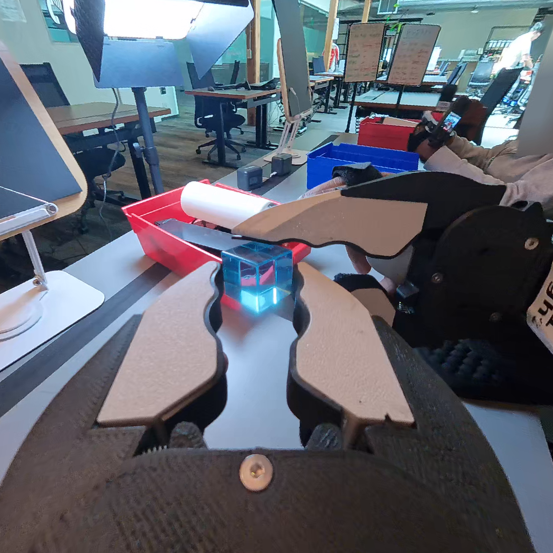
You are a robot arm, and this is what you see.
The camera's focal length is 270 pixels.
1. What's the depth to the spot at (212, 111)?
3.3 metres
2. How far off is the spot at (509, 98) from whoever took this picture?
4.8 metres
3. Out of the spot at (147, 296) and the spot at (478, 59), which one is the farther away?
The spot at (478, 59)
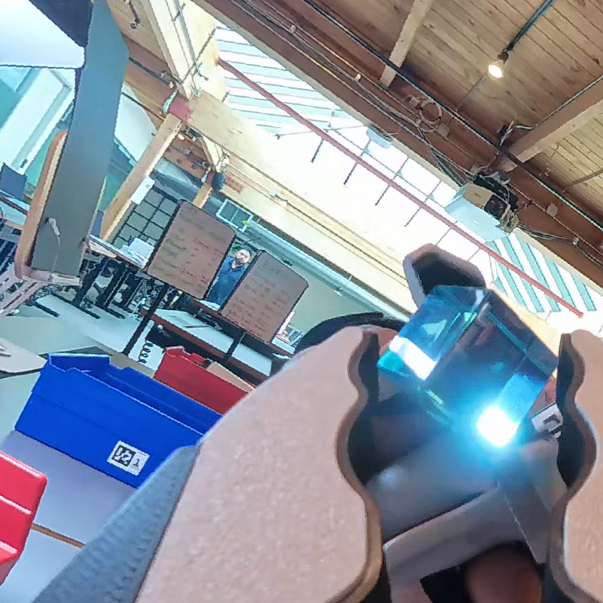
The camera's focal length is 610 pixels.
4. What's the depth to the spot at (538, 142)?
4.4 metres
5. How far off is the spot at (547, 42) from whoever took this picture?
3.9 metres
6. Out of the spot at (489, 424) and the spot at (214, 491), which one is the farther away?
The spot at (489, 424)
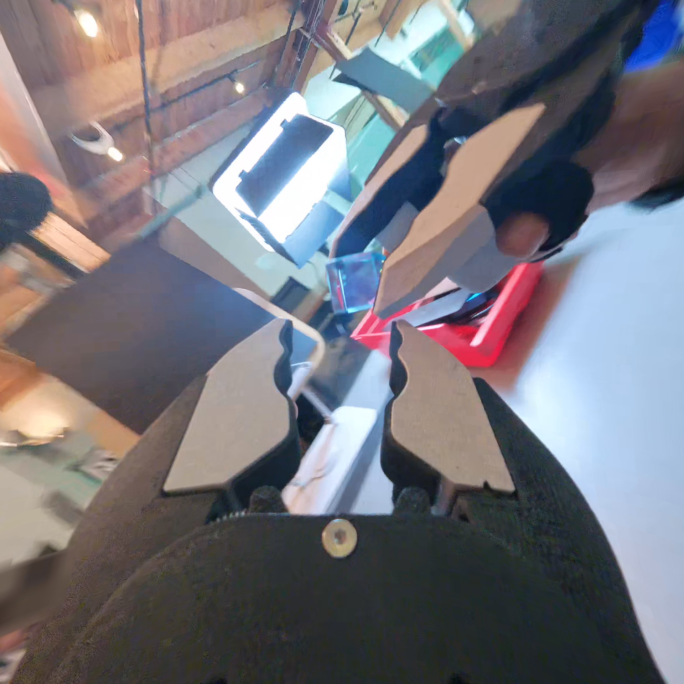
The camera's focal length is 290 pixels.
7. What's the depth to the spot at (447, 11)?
4.8 metres
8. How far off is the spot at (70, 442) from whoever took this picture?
4.4 metres
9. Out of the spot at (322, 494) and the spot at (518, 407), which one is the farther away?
The spot at (322, 494)
